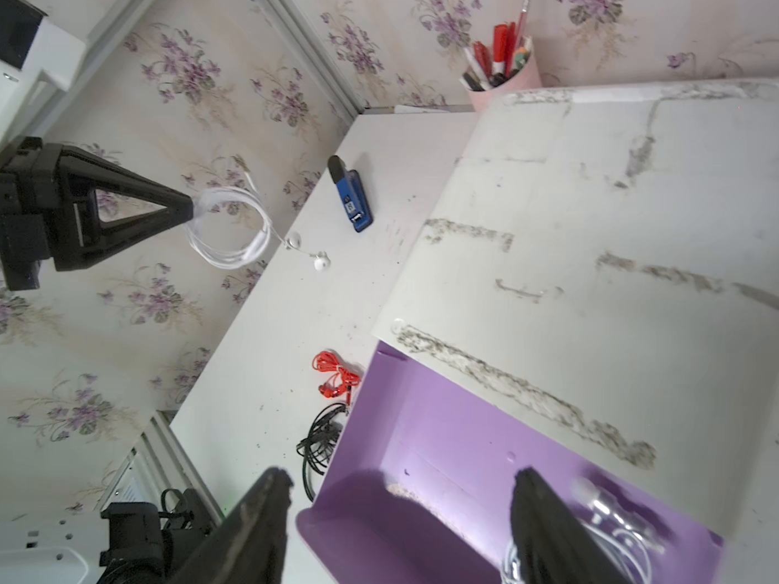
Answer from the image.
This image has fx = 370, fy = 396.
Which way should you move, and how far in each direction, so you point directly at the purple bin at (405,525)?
right: 8 mm, down: 175 mm
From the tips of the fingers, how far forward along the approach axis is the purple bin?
99 mm
